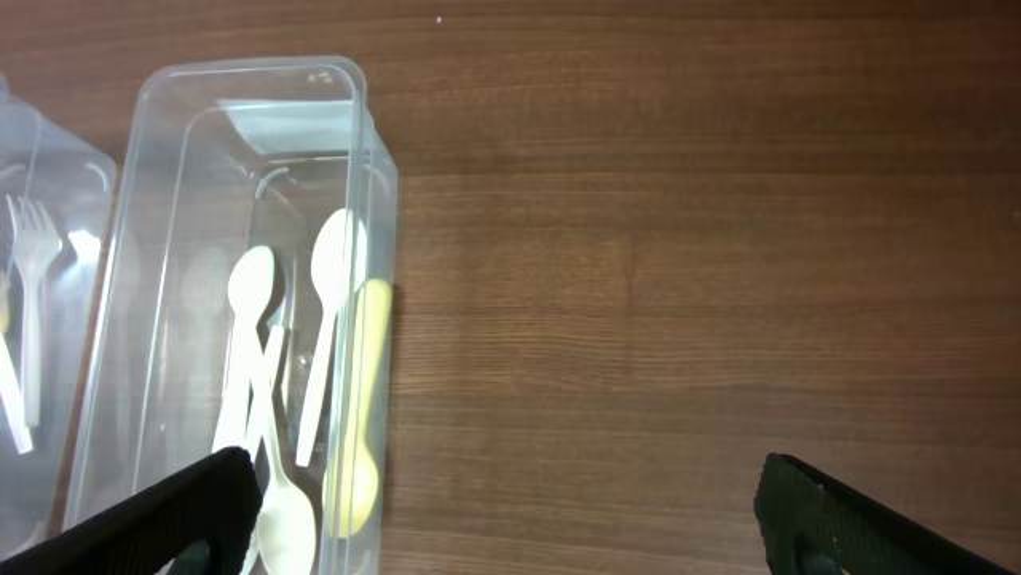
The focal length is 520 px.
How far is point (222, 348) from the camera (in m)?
0.354
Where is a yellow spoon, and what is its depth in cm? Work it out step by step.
Location: (345, 519)
Endpoints: (345, 538), (377, 279)
Span in pixels = √((377 − 345)² + (538 − 279)²) = 261 px
Actual span ≈ 15.7 cm
Depth = focal length × actual span ÷ span in pixels = 520 × 15.7 ÷ 261 = 31.3 cm
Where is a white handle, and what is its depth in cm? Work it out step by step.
Location: (303, 438)
Endpoints: (301, 466), (330, 310)
Span in pixels = √((330 − 301)² + (466 − 310)²) = 159 px
Actual span ≈ 10.1 cm
Depth = focal length × actual span ÷ span in pixels = 520 × 10.1 ÷ 159 = 33.0 cm
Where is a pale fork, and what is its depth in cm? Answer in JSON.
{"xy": [37, 238], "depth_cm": 38.6}
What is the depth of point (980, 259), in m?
0.325
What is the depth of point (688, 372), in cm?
32.6
